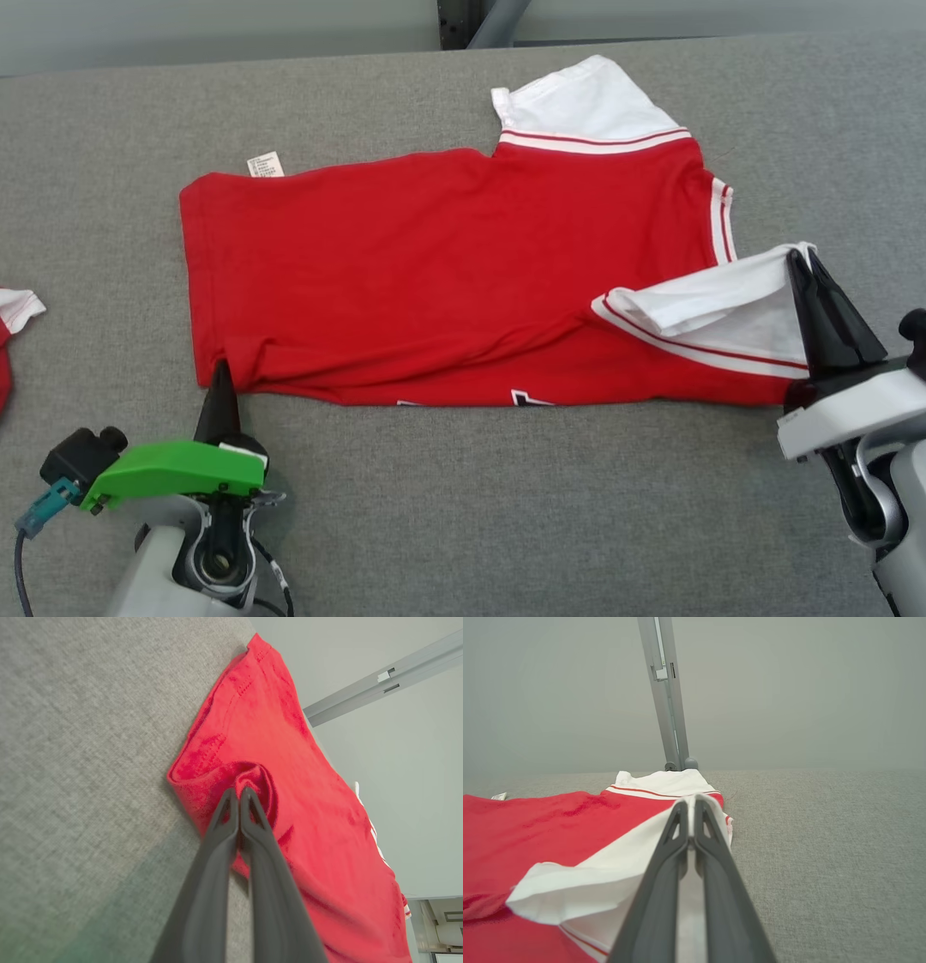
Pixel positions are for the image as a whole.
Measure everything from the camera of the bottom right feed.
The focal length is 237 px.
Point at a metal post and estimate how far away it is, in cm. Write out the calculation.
Pixel: (661, 688)
Edges: (652, 695), (681, 690)
Size in the image = sqrt((681 - 652)^2 + (695 - 690)^2) = 29 px
Real size ≈ 7.2 cm
Depth = focal length * real size / size in the image = 237 * 7.2 / 29 = 58.8 cm
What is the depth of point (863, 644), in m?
0.433
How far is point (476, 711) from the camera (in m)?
0.706
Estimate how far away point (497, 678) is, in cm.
62.7
